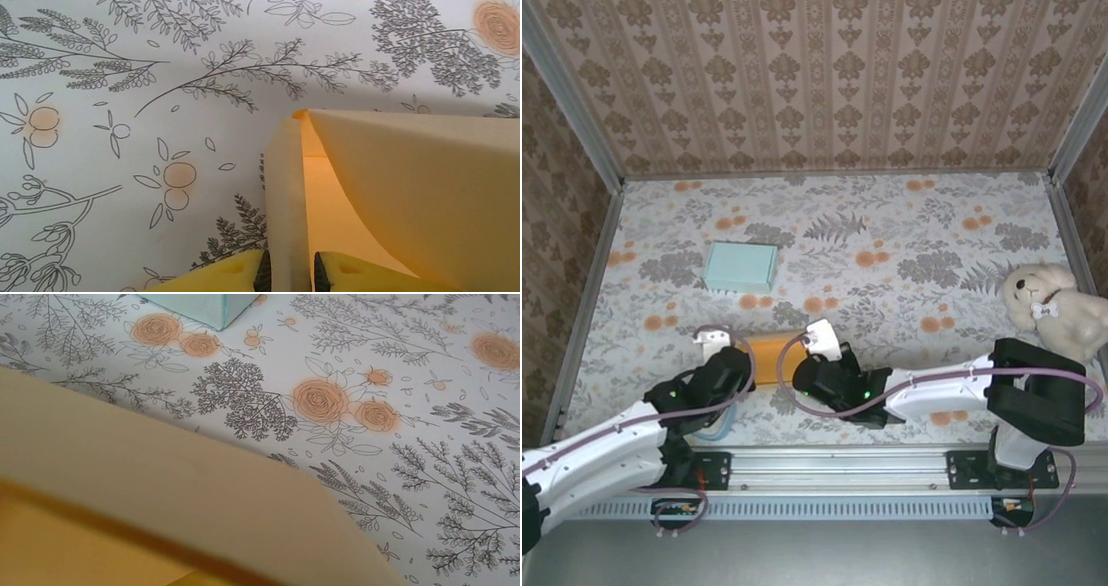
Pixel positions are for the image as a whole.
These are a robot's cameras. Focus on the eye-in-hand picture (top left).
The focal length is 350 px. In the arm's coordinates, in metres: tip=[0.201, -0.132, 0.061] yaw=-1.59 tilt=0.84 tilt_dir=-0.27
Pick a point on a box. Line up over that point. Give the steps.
Box: at (446, 192)
Where the gripper would land: (295, 266)
Error right in the image ≈ 0.021 m
Error up in the image ≈ 0.013 m
Image right, in the arm's axes = (cos(yaw), sin(yaw)) = (cos(-1.59), sin(-1.59)) = (-0.019, -1.000)
Image up, in the arm's axes = (-sin(yaw), cos(yaw)) = (1.000, -0.019)
Move = error right × image right + error up × image up = 0.021 × (-0.019, -1.000) + 0.013 × (1.000, -0.019) = (0.013, -0.021) m
Goal = tip + move = (0.201, -0.132) + (0.013, -0.021) = (0.214, -0.153) m
Length of the move = √(0.013² + (-0.021)²) = 0.025 m
Lined up before moving (within 0.02 m)? 0.025 ≥ 0.02, so no
